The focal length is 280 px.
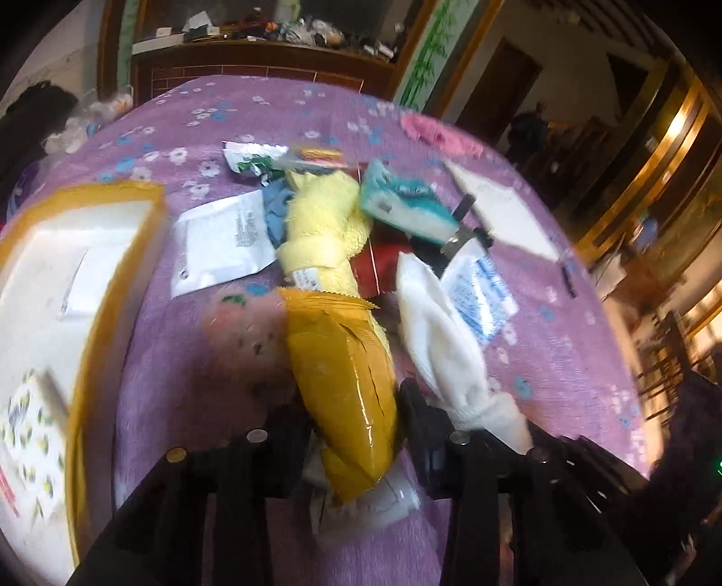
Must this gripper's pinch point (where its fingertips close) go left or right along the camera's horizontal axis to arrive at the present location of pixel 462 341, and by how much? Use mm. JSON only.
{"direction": "right", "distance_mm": 58}

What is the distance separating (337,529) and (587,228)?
232.4 cm

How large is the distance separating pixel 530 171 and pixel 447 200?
3.195m

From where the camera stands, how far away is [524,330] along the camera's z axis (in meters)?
0.239

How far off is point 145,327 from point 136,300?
0.061 feet

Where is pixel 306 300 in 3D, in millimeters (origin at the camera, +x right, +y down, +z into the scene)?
(-21, -4, 117)

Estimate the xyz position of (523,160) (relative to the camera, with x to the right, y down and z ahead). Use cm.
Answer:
(189.1, -170.4, 239.5)

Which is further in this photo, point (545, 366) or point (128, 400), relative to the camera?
point (545, 366)

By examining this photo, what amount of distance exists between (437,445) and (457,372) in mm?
75

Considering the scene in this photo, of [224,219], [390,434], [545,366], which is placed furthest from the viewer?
[545,366]

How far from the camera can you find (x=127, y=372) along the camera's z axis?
0.385 feet

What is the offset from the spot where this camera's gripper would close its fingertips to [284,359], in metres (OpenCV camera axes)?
(-0.037, -0.010, 0.007)

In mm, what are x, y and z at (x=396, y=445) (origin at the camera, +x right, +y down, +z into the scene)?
(15, 50, 95)

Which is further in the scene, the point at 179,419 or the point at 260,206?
the point at 260,206

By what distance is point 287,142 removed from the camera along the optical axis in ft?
1.000

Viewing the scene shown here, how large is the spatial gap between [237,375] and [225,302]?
38 millimetres

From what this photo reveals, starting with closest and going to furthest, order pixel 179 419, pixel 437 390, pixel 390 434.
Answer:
pixel 390 434 → pixel 179 419 → pixel 437 390

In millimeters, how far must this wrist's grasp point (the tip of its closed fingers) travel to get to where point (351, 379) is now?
39

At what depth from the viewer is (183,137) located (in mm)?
258

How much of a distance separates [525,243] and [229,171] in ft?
1.290

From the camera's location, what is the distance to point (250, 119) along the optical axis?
323 millimetres

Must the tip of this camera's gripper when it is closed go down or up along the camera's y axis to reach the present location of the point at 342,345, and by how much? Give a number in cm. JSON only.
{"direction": "up", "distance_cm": 2.2}

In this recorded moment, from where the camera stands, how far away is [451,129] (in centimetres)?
56.2

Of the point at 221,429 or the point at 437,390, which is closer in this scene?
the point at 221,429

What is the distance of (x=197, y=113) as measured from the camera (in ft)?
0.995

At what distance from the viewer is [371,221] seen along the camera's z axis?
0.546 feet

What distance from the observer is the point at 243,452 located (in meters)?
0.067
